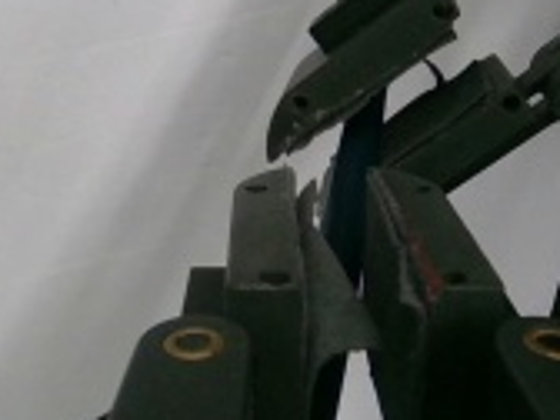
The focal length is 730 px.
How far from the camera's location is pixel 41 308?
0.181 meters

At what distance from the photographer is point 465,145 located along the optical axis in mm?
125

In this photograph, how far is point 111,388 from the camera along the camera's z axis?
0.591 ft

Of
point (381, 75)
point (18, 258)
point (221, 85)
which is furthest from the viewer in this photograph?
point (221, 85)

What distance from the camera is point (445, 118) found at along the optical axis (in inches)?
4.84

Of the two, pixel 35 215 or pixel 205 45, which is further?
pixel 205 45

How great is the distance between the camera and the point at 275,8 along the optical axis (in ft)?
0.697

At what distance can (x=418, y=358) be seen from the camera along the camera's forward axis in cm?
7.5

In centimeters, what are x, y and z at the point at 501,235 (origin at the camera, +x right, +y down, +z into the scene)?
(6.4, 0.7, 21.0)

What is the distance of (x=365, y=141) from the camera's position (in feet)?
0.399

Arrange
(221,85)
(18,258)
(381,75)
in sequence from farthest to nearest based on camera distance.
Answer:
(221,85) > (18,258) > (381,75)

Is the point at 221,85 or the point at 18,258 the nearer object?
the point at 18,258

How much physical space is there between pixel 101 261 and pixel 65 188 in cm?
2.2

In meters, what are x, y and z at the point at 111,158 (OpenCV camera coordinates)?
(-0.045, -0.014, 0.193)

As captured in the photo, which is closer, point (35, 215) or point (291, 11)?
point (35, 215)

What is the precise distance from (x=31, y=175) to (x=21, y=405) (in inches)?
2.29

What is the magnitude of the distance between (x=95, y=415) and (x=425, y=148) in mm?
109

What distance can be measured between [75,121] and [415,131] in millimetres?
105

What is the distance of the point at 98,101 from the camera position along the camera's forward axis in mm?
196

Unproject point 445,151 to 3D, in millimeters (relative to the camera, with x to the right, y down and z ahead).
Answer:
(27, -10, 121)

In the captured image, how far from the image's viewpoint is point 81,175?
0.625 feet

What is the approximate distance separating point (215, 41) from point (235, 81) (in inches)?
0.52
